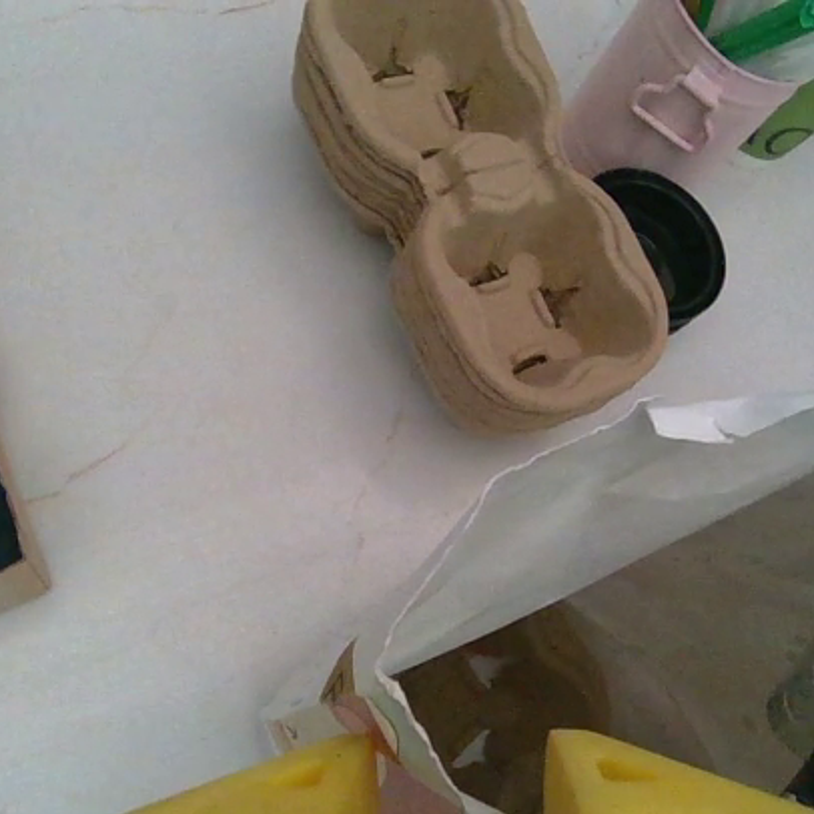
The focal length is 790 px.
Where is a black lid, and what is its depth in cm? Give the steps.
Pixel: (674, 229)
Opposite edges: (638, 171), (706, 305)
Span in pixels = √((706 - 638)² + (305 - 171)²) = 150 px
Physical span ≈ 8.1 cm
Depth = focal length × physical span / span in pixels = 790 × 8.1 / 150 = 42.7 cm
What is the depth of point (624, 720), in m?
0.344
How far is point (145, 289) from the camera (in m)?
0.352
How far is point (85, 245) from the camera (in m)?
0.348
